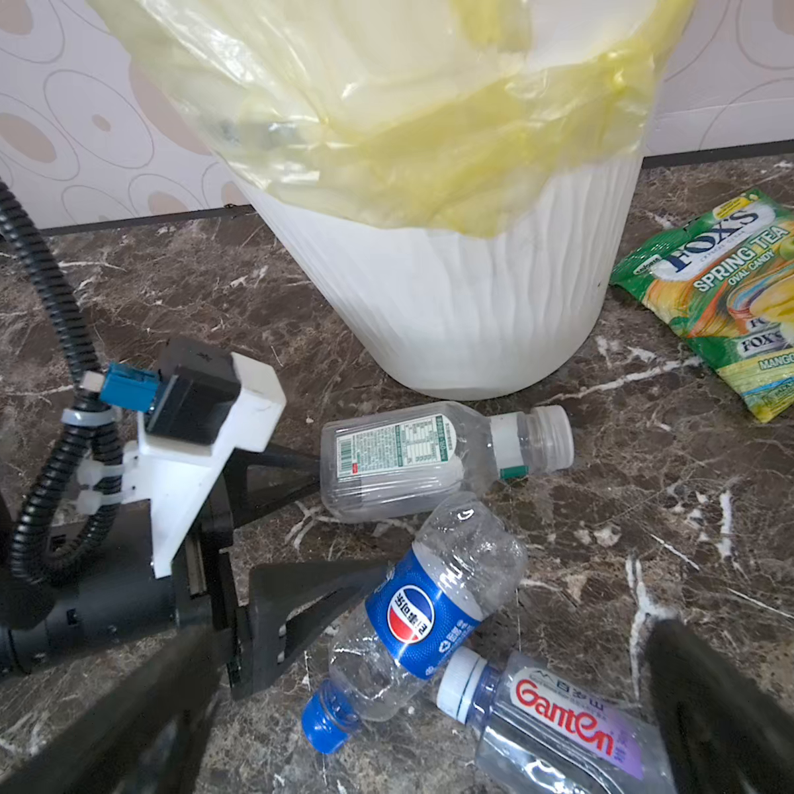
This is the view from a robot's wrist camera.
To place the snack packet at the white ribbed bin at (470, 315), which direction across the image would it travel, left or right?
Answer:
Left.
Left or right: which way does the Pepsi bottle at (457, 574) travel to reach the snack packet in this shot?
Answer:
Right.
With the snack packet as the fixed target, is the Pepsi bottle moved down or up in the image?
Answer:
Up.
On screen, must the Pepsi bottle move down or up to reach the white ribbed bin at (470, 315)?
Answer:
Up.
